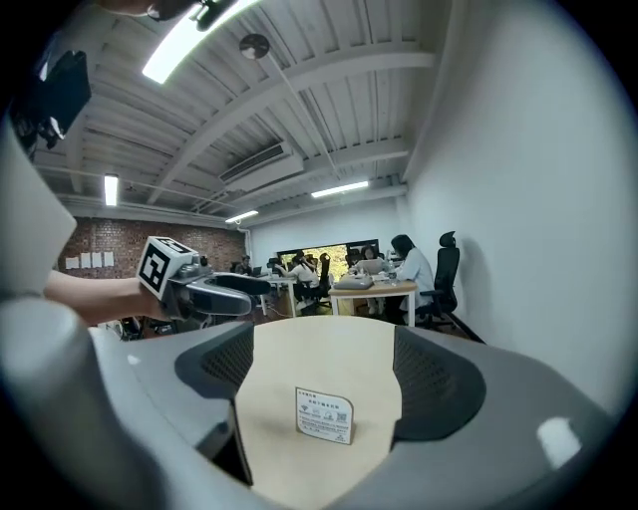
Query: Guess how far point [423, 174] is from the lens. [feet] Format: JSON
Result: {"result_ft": 6.6}
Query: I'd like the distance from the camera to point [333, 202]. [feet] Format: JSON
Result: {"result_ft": 12.2}
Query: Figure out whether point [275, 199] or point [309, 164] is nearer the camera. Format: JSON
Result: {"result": "point [309, 164]"}
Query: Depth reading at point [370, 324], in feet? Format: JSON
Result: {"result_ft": 2.2}
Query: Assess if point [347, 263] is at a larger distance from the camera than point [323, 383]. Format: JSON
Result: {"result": true}
